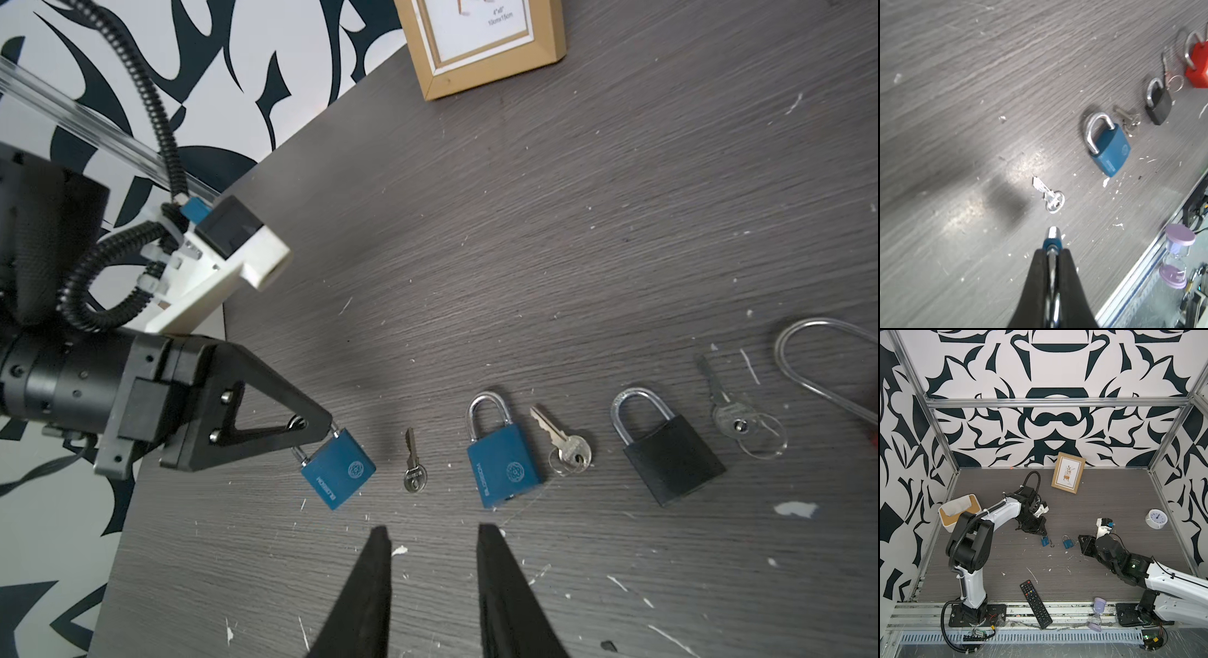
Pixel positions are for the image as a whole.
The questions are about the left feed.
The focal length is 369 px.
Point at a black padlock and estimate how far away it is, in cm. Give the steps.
Location: (671, 459)
Endpoints: (629, 461), (687, 421)
Apparent size = sqrt((687 - 629)**2 + (461 - 421)**2) = 70 px
Actual size ~ 3.2 cm
Depth = focal length * actual size / apparent size = 369 * 3.2 / 70 = 16.9 cm
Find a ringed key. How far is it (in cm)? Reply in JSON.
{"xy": [565, 450], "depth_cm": 20.5}
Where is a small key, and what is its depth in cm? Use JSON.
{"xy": [414, 471], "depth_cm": 26.2}
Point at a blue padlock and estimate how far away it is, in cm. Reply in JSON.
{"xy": [339, 467], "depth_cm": 24.3}
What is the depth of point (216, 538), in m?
0.381
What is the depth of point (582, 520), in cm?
19.3
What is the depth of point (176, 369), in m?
0.187
